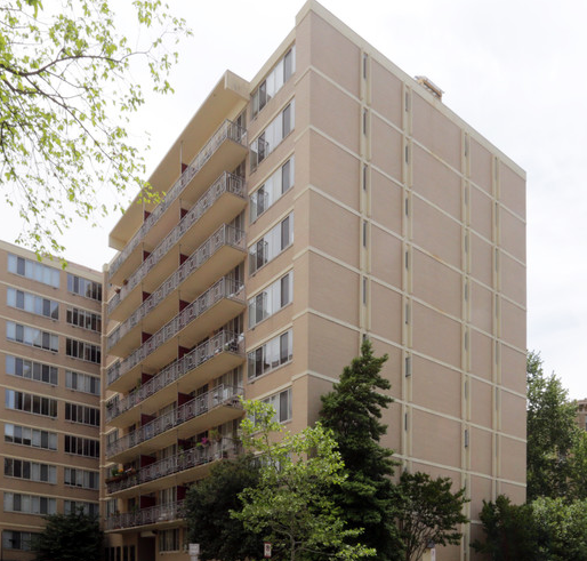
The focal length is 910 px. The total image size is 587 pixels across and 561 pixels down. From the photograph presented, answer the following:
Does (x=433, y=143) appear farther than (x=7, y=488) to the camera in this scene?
No

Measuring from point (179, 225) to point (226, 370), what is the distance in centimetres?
992

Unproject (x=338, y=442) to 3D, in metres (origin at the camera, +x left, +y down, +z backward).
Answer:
(-1.73, 6.23, -34.70)

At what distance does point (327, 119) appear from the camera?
132 ft

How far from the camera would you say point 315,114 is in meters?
39.5

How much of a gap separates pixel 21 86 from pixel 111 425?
5412 cm

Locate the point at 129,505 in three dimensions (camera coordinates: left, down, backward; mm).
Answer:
(10714, 14708, -59081)

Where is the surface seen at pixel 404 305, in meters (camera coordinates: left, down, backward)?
(-5.30, 1.20, -43.07)

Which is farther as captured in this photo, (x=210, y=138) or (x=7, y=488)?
(x=7, y=488)

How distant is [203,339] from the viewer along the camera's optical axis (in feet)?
162

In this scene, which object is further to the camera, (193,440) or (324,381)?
(193,440)

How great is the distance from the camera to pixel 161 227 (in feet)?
183

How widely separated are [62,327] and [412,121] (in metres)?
35.3

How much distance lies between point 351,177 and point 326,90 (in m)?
4.00

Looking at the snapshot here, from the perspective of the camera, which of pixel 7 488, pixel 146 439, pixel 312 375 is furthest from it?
pixel 7 488

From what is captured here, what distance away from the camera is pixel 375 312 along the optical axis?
135ft

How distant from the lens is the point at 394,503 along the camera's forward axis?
35105 millimetres

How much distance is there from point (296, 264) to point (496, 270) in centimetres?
1633

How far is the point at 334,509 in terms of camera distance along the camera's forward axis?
32.1 m

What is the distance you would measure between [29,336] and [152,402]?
18.1m

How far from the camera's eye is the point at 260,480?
106ft

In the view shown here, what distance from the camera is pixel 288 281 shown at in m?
39.2

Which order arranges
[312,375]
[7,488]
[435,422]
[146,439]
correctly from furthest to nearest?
[7,488], [146,439], [435,422], [312,375]
